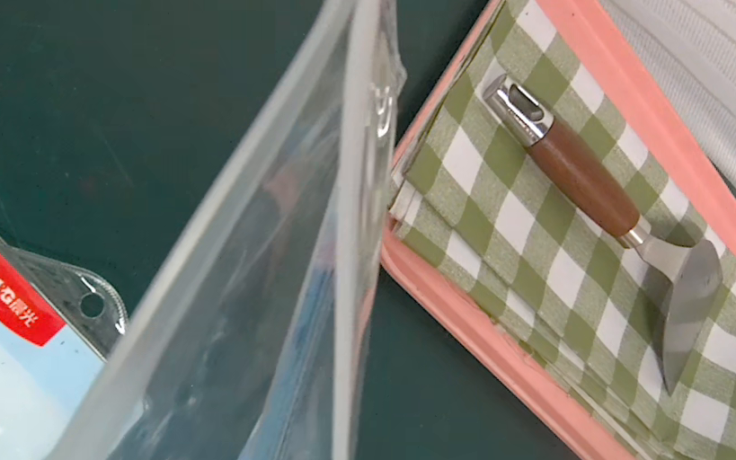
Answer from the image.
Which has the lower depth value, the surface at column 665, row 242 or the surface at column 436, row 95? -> It's the surface at column 436, row 95.
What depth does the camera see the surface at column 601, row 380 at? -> Approximately 38.1 cm.
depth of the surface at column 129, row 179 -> I'd estimate 24.9 cm.
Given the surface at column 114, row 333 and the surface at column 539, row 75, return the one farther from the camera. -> The surface at column 539, row 75 is more distant.
